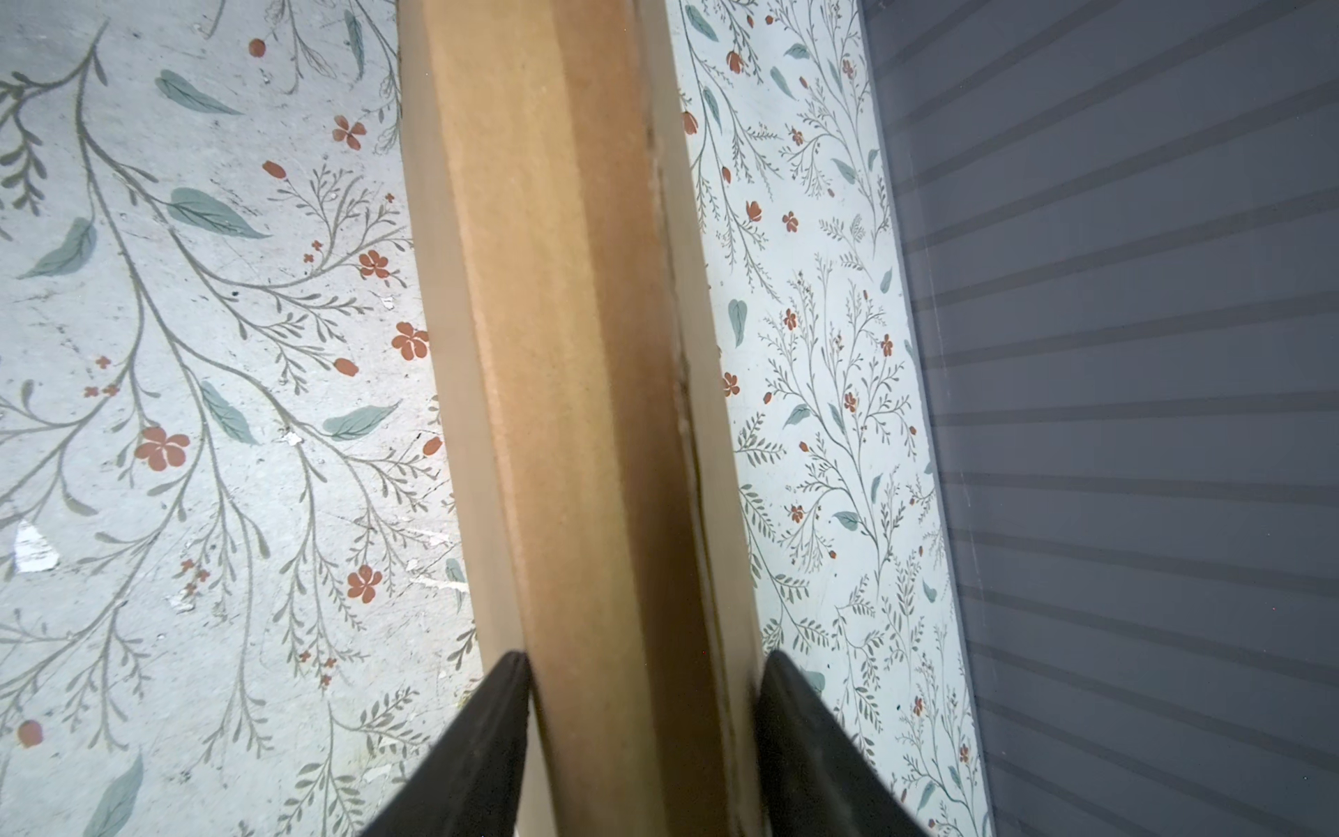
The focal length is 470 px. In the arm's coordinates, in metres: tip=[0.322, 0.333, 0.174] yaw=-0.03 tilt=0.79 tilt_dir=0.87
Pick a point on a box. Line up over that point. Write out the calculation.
Box: pixel (579, 363)
Going straight down, the gripper lands at: (639, 675)
Offset right in the image ≈ -0.022 m
Offset up in the image ≈ 0.055 m
Image right, in the arm's axes = (cos(yaw), sin(yaw)) = (cos(-0.03), sin(-0.03)) = (1.000, -0.030)
Image up, in the arm's axes = (-sin(yaw), cos(yaw)) = (0.030, 1.000)
Move = offset right × image right + offset up × image up = -0.022 × (1.000, -0.030) + 0.055 × (0.030, 1.000) = (-0.020, 0.056) m
Goal = tip + move = (0.322, 0.333) + (-0.020, 0.056) = (0.302, 0.389) m
Length of the move = √((-0.020)² + 0.056²) = 0.059 m
Lined up already (within 0.02 m)? 0.059 ≥ 0.02, so no
